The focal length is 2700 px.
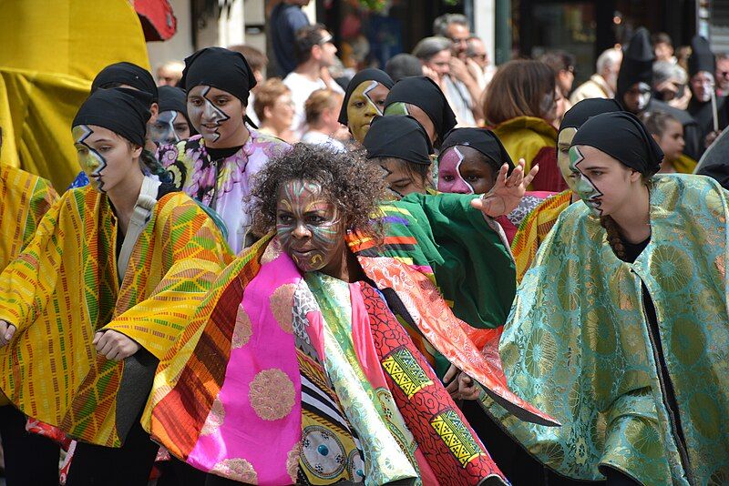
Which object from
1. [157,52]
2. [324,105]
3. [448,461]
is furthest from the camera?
[157,52]

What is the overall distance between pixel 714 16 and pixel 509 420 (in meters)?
37.3

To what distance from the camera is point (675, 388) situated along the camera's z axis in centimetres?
1023

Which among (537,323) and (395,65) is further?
(395,65)

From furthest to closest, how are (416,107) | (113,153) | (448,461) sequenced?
(416,107) > (113,153) > (448,461)

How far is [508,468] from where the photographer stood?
1174cm

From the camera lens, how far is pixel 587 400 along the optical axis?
10.6m

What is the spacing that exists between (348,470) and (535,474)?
275cm

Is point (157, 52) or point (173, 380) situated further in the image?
point (157, 52)

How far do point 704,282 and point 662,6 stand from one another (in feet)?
129

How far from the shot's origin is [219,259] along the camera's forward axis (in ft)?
35.6

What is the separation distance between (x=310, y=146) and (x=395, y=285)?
2.13 feet

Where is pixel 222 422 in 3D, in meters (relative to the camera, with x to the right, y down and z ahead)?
(-0.51, 0.65, 9.68)

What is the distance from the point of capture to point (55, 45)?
50.4 ft

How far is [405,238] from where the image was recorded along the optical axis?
1062 cm

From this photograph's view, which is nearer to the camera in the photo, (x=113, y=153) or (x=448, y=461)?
(x=448, y=461)

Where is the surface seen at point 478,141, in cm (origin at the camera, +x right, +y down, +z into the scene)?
(53, -47, 1257)

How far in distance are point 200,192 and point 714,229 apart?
348 centimetres

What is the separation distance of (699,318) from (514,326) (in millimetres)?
777

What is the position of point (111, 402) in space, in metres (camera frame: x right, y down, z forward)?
(-1.03, 0.65, 11.04)

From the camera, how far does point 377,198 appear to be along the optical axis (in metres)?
10.1

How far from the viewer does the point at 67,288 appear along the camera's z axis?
11484 millimetres

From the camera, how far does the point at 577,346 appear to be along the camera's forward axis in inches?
415
